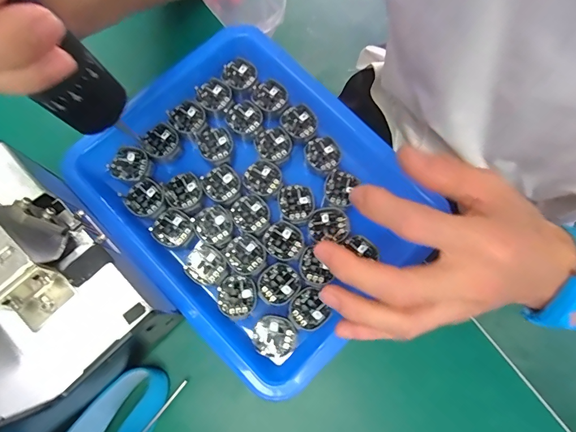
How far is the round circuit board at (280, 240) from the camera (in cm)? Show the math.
Opposite edges: (265, 231), (301, 251)
Physical size: about 2.8 cm
Size in the image = sqrt((301 - 265)^2 + (251 - 231)^2) = 41 px
Focal length: about 380 px
Depth = focal length * physical size / size in the image = 380 * 2.8 / 41 = 26.0 cm
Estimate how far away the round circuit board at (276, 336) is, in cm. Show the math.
Opposite edges: (251, 338), (296, 338)
Physical size: about 2.9 cm
Size in the image = 296 - 251 = 45 px
Depth = focal length * physical size / size in the image = 380 * 2.9 / 45 = 24.5 cm
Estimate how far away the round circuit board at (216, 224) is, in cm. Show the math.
Opposite edges: (218, 205), (218, 248)
Physical size: about 2.9 cm
Size in the image = 248 - 205 = 43 px
Depth = focal length * physical size / size in the image = 380 * 2.9 / 43 = 25.6 cm
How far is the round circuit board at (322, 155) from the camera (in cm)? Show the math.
Opposite edges: (323, 136), (323, 174)
Physical size: about 2.7 cm
Size in the image = 174 - 136 = 38 px
Depth = focal length * physical size / size in the image = 380 * 2.7 / 38 = 27.0 cm
